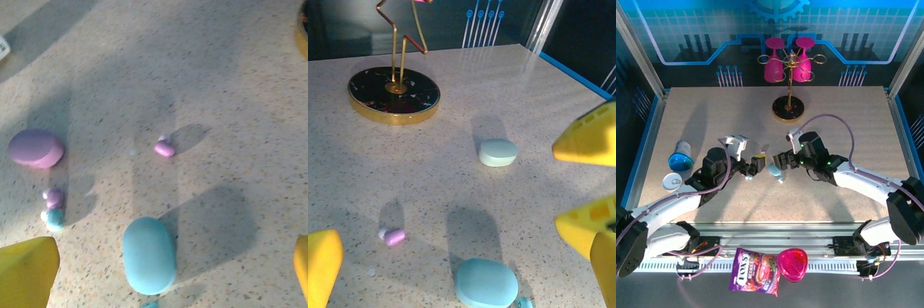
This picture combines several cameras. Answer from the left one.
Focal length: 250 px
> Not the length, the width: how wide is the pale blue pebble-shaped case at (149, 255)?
4.3 centimetres, roughly.
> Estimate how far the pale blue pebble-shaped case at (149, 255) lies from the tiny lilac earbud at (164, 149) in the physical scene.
About 10.1 centimetres apart.
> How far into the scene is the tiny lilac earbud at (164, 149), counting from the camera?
25.1 centimetres, roughly.
